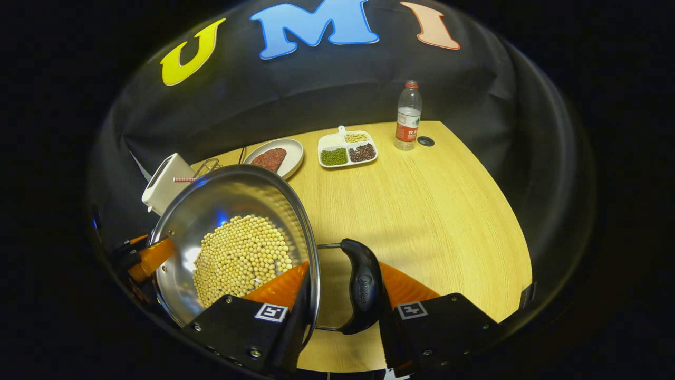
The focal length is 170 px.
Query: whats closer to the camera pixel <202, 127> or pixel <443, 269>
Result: Pixel <443, 269>
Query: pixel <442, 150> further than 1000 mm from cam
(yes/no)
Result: No
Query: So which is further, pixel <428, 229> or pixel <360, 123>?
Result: Pixel <360, 123>
